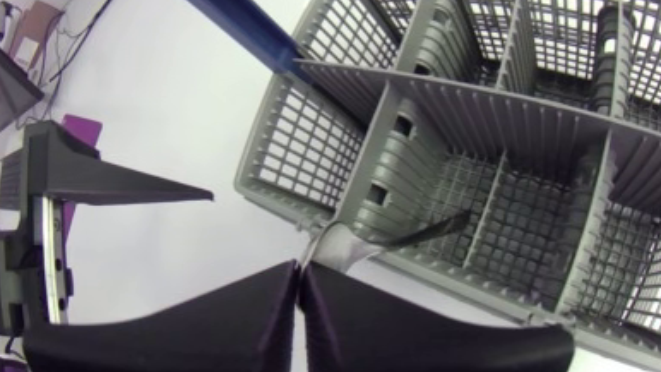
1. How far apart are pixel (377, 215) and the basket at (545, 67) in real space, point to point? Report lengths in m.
around 0.153 m
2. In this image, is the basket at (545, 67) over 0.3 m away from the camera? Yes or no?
no
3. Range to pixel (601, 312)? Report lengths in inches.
around 7.2 in
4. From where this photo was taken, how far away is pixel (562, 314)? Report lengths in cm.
around 12.6 cm
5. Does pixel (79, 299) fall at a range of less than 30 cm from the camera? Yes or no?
no
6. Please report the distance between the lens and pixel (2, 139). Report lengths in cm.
around 191.0 cm
